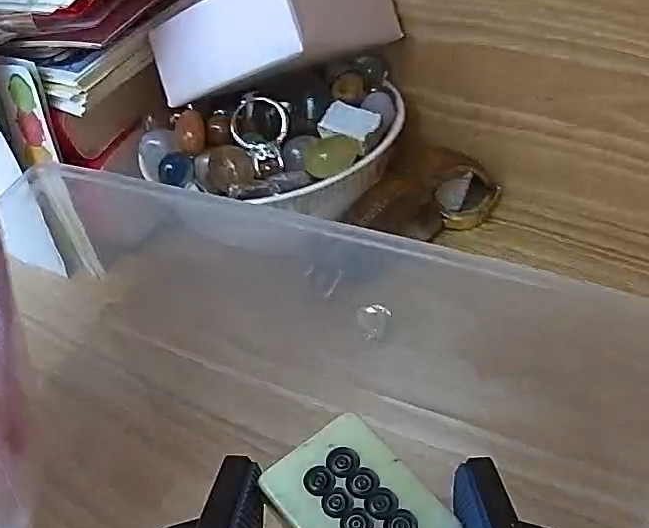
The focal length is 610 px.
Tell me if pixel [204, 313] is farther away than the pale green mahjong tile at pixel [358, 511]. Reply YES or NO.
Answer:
YES
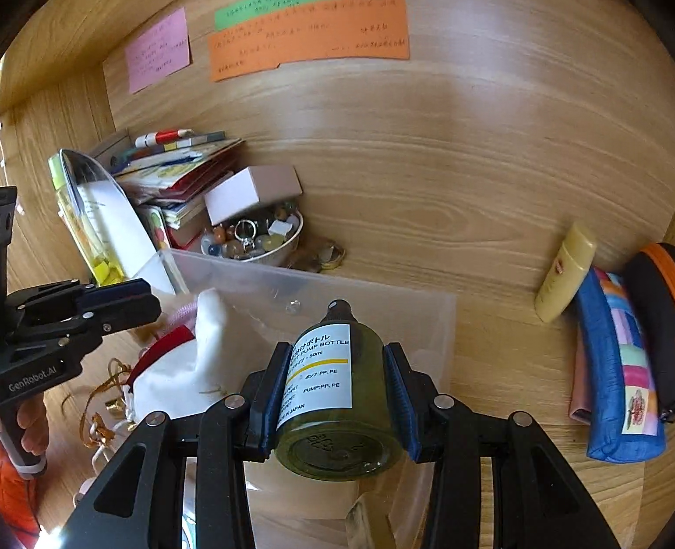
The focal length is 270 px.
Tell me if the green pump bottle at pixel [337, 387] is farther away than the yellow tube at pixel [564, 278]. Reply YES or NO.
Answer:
NO
